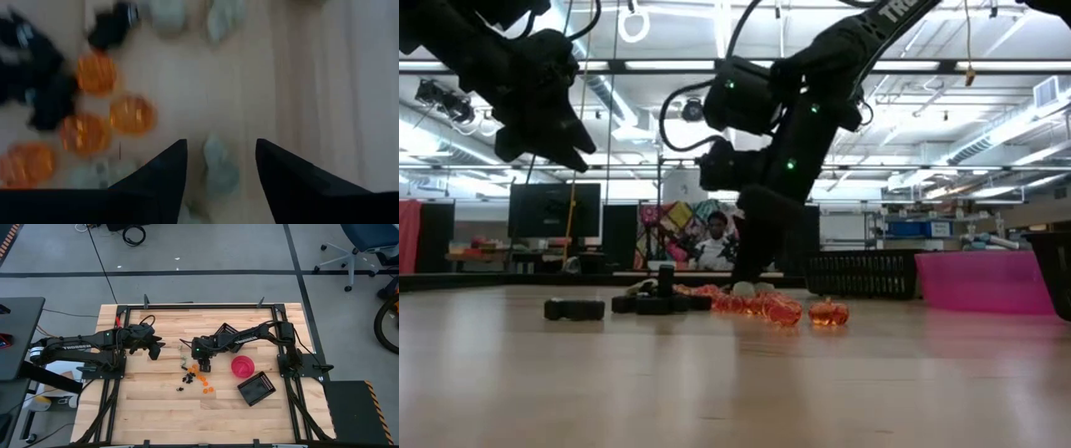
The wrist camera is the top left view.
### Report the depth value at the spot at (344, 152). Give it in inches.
around 4.9 inches

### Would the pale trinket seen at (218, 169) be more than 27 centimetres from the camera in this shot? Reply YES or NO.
NO

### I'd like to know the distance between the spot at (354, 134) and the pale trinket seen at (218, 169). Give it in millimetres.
around 87 millimetres

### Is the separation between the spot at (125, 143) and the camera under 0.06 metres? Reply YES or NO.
NO

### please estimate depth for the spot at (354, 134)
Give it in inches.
around 4.9 inches

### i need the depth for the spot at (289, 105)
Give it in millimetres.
around 125 millimetres

